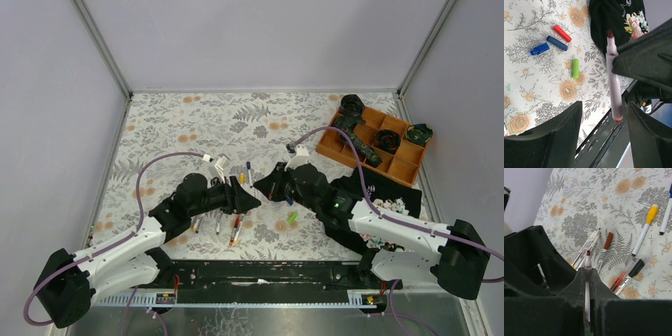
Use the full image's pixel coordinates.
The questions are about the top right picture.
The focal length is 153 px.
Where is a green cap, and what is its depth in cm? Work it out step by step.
Location: (576, 67)
Opposite edges: (575, 58), (575, 78)
Size in pixels = 78 - 58 = 20 px
True size ≈ 4.2 cm
Distance = focal length · true size / size in pixels = 153 · 4.2 / 20 = 32.1 cm
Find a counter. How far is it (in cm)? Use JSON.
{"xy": [509, 29], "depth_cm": 23.8}
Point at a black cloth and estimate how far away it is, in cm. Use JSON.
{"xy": [615, 15], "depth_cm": 39.3}
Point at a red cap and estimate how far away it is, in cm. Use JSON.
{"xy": [562, 33], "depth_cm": 30.3}
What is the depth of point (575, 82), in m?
0.32
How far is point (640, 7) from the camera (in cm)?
53.8
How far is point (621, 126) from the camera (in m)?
0.42
